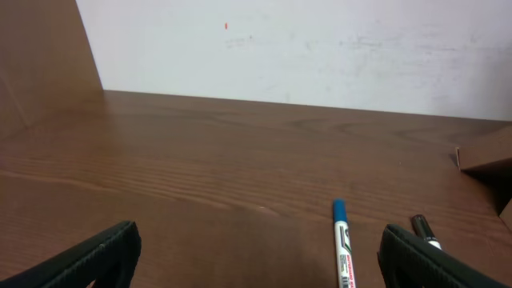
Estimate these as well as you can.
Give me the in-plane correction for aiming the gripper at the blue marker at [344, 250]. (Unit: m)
right: 0.088 / down: 0.140
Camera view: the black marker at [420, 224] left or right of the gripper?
right
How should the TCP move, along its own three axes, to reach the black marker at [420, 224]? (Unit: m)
right: 0.189 / down: 0.143 / forward: 0.158
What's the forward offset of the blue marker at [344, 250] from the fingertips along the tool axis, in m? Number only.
0.118
